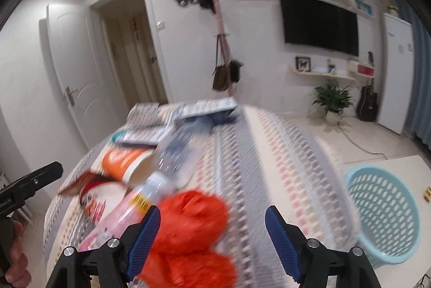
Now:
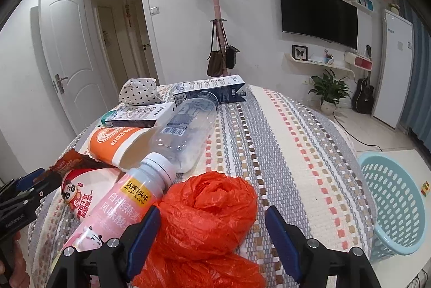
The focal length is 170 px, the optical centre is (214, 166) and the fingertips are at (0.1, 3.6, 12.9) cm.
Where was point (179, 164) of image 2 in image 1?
[176, 180]
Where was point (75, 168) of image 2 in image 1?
[90, 182]
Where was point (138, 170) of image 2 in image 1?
[143, 186]
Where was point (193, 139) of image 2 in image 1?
[187, 160]
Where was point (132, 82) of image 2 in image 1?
[138, 107]
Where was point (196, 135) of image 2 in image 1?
[190, 157]
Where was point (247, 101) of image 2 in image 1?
[239, 122]
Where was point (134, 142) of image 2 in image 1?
[140, 163]
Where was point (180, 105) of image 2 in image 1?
[177, 131]
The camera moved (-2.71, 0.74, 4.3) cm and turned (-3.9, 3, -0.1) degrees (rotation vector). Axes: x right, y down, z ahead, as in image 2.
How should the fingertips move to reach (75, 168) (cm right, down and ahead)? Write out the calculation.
Match in image 1: (90, 182)
Lens distortion: too large to triangulate
Depth by eye ≈ 15.6 cm
Right of the camera ≈ -17.2 cm
Down from the camera ≈ 0.2 cm
From the fingertips = (right, down, depth) - fingertips = (-17.2, 0.2, 15.6) - (0.1, 3.6, 12.9) = (-17.3, -3.4, 2.7) cm
Between the fingers? no
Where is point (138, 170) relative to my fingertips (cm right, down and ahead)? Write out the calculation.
Match in image 1: (143, 186)
Lens distortion: small
Corrected for the turn = (143, 186) rotated by (3.9, -3, 0.1) degrees = (133, 175)
Shift in x = 133 - 138 = -5 px, too small to triangulate
Depth by eye ≈ 14.4 cm
Right of the camera ≈ -7.0 cm
Down from the camera ≈ 0.3 cm
From the fingertips = (right, down, depth) - fingertips = (-7.0, 0.3, 14.4) - (0.1, 3.6, 12.9) = (-7.1, -3.3, 1.5) cm
Between the fingers? no
